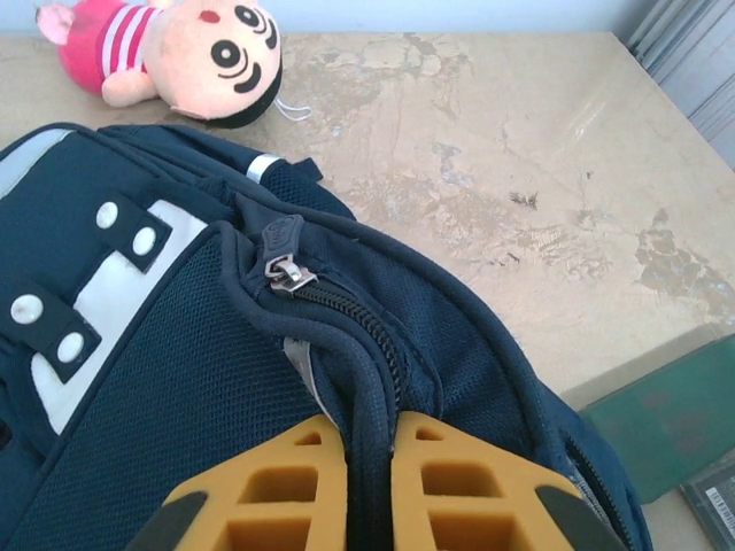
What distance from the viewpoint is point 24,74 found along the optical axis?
39.6 cm

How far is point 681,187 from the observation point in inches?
20.07

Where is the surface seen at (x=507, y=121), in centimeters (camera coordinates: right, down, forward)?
(16.3, -17.1, 50.3)

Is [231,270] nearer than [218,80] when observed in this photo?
Yes

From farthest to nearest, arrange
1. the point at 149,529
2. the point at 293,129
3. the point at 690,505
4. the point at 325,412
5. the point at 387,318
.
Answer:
the point at 293,129 → the point at 690,505 → the point at 387,318 → the point at 325,412 → the point at 149,529

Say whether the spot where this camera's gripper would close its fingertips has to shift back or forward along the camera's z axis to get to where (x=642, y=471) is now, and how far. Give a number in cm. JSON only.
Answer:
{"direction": "forward", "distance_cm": 21.4}

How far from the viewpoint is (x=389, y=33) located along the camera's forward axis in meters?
0.544

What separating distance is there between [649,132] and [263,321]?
0.615 m

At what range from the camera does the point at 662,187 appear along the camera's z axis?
0.501 m

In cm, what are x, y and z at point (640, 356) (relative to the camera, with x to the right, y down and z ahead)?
(23.8, 7.2, 38.0)

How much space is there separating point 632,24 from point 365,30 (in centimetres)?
43.7

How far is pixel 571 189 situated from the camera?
468mm

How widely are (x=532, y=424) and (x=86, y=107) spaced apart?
0.445 metres

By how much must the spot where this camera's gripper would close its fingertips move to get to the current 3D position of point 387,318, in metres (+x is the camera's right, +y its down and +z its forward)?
(0.005, -0.023, 0.015)

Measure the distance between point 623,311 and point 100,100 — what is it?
1.665ft

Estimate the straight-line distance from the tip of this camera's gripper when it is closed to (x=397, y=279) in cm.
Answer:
4.1

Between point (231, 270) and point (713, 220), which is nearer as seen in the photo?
point (231, 270)

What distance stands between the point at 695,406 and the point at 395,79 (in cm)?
41.9

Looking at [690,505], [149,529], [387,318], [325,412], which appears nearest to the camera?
[149,529]

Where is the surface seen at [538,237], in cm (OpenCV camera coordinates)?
(16.7, -3.4, 42.5)

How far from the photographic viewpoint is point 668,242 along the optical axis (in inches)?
18.06

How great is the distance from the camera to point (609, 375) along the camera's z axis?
365 mm

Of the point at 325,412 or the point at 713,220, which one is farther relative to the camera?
the point at 713,220

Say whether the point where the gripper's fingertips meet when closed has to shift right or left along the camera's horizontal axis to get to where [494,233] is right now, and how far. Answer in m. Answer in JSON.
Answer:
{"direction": "right", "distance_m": 0.121}

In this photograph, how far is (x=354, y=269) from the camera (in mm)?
125

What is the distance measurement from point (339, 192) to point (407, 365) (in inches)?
12.62

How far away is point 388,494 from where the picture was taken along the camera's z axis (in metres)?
0.071
